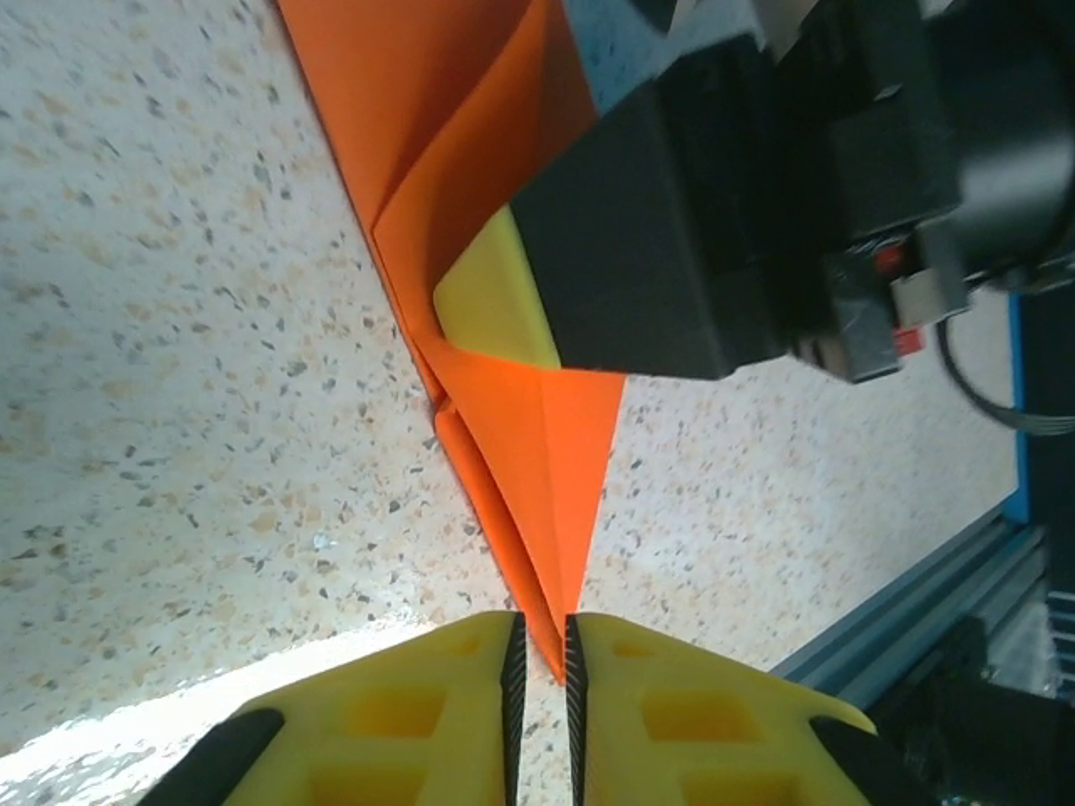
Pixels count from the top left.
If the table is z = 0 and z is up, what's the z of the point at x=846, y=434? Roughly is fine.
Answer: 0 inches
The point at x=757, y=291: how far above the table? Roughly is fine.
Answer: 3 inches
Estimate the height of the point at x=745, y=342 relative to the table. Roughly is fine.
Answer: 3 inches
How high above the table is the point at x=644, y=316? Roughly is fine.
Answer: 2 inches
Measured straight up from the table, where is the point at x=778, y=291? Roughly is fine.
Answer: 3 inches
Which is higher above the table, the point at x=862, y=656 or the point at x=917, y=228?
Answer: the point at x=917, y=228
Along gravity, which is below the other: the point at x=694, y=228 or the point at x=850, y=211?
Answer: the point at x=694, y=228
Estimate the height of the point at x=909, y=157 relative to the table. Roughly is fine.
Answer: 4 inches
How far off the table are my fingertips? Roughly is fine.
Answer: 3 inches
